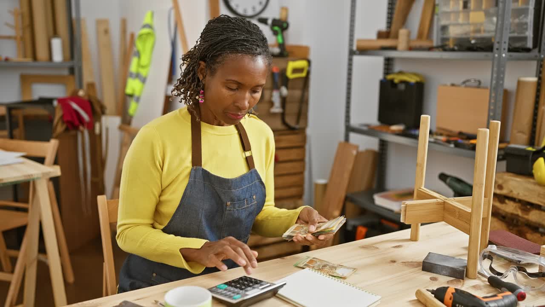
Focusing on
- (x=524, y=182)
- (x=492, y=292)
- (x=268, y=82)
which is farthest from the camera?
(x=268, y=82)

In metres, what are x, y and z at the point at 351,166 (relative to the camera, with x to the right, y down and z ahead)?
(0.57, 0.10, 3.58)

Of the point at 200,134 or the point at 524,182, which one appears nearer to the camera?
the point at 200,134

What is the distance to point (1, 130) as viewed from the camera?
4082mm

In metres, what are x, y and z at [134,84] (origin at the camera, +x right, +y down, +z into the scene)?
(-1.14, -0.57, 4.15)

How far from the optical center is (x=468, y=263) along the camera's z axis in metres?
1.44

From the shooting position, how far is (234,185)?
1.66 m

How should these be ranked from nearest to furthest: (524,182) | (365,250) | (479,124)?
1. (365,250)
2. (524,182)
3. (479,124)

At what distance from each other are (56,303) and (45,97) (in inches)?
82.4

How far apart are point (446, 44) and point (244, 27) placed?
69.0 inches

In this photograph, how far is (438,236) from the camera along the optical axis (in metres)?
1.77

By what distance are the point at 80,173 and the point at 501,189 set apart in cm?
321

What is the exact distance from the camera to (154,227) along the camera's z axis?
1632mm

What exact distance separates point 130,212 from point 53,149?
1627 millimetres

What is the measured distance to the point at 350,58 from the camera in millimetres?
3615

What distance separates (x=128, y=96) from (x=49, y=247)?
7.39 feet

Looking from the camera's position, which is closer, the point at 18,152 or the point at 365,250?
the point at 365,250

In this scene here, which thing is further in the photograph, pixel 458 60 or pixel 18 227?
pixel 18 227

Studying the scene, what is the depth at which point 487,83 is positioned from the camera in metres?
3.04

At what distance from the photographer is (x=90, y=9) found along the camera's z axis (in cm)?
466

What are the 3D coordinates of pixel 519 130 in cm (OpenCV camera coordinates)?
(130, -12, 263)

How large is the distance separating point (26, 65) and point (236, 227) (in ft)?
10.9

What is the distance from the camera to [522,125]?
103 inches
